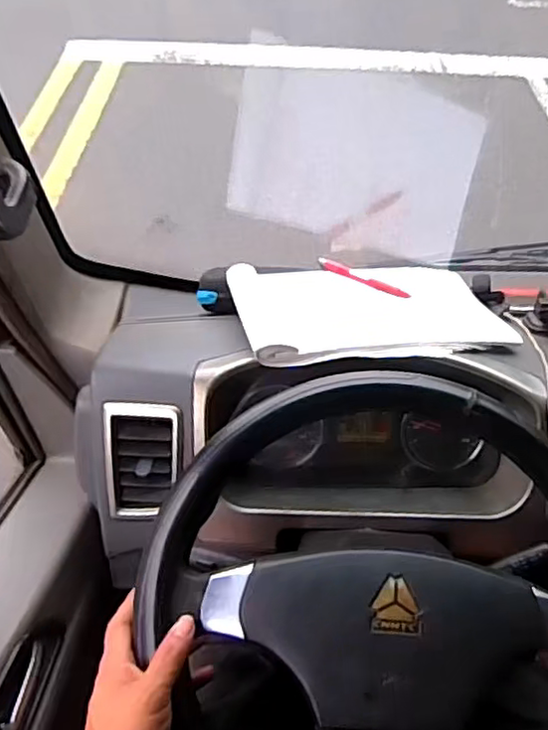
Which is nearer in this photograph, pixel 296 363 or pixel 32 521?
pixel 296 363

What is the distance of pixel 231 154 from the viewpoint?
2.880 feet

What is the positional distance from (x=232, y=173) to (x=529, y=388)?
1.630 ft

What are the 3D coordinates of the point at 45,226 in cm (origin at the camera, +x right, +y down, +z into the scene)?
(-25.1, -15.1, 75.9)

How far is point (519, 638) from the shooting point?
478mm

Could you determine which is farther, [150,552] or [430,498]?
[430,498]

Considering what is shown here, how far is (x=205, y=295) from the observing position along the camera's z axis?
820mm

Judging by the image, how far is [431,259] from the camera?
0.885m

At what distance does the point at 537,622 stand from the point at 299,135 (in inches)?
27.49

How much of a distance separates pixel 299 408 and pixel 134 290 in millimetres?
376

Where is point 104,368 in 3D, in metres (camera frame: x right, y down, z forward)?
(-0.169, 0.007, 0.670)

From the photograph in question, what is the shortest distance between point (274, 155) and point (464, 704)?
28.56 inches

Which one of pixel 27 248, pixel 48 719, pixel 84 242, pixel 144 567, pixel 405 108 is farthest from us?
pixel 405 108

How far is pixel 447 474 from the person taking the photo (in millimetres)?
728

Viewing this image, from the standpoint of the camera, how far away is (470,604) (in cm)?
49.0

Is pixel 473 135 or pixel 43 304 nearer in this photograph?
pixel 43 304

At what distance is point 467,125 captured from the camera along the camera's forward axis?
0.858m

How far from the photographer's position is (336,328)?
28.24 inches

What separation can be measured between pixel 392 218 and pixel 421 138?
12.1cm

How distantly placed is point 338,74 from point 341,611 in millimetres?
723

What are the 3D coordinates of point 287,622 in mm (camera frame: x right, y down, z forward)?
(12, 210, 493)

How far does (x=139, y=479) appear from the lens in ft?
2.250

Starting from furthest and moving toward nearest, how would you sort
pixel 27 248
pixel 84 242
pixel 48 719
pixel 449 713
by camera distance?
pixel 84 242, pixel 27 248, pixel 48 719, pixel 449 713
